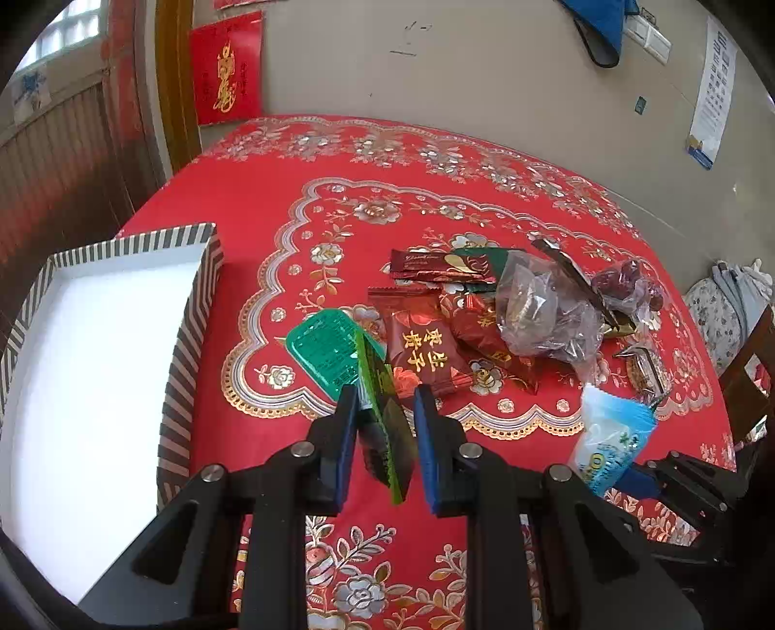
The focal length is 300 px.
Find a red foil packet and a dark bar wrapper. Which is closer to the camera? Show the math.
Red foil packet: pixel (424, 353), depth ≈ 17.5 cm
Dark bar wrapper: pixel (407, 265), depth ≈ 23.6 cm
Compare the depths: 17.5 < 23.6
Closer to the camera: red foil packet
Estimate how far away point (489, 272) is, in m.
0.236
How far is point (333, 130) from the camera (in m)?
0.439
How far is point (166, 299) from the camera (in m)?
0.187
